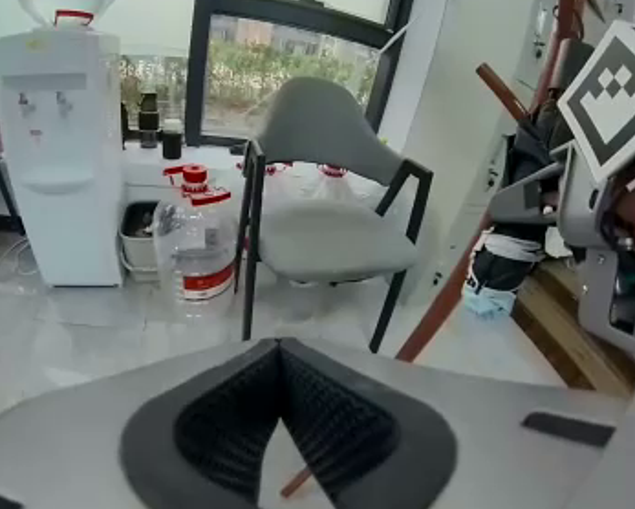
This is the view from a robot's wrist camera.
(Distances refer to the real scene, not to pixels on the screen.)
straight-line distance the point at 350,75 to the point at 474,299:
132.6 centimetres.
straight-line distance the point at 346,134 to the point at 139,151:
86.4 centimetres.
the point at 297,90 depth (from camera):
72.6 centimetres.
